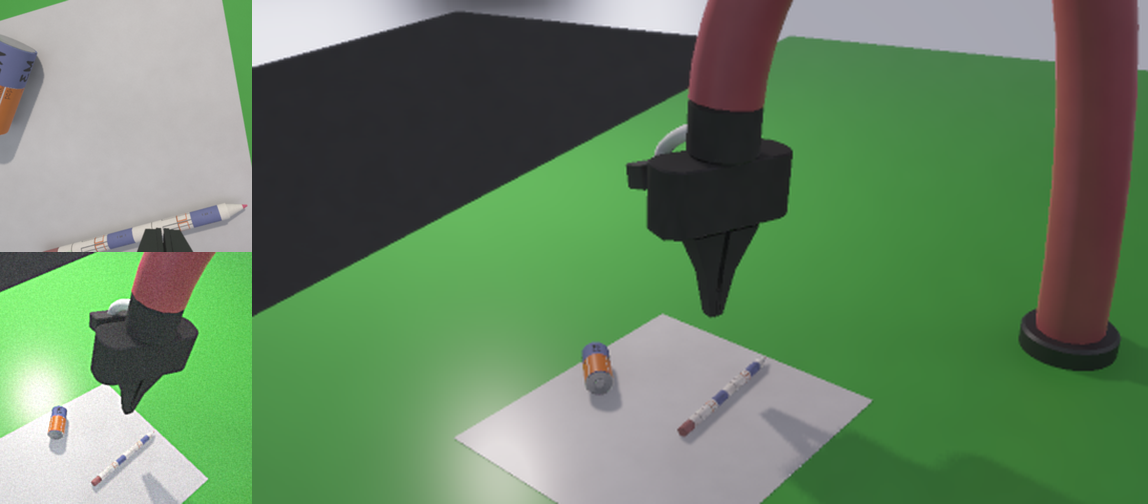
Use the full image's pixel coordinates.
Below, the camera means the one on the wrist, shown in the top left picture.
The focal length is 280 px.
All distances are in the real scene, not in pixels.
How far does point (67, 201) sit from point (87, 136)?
4.7cm

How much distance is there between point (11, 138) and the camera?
0.182 metres

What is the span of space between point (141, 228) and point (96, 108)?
0.080 m

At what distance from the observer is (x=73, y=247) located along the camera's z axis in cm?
18.6

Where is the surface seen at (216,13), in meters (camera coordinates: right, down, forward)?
(0.048, -0.060, 0.150)

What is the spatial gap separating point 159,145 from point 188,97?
0.034m

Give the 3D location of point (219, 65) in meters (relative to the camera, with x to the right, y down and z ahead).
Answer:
(0.052, -0.034, 0.155)

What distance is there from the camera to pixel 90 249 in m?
0.183

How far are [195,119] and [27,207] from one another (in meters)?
0.124

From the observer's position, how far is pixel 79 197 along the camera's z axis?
185 mm

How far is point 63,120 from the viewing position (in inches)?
6.87

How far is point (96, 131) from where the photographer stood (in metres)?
0.173

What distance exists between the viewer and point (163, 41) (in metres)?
0.156

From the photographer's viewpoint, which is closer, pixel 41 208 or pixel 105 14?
pixel 105 14

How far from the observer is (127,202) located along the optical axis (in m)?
0.182
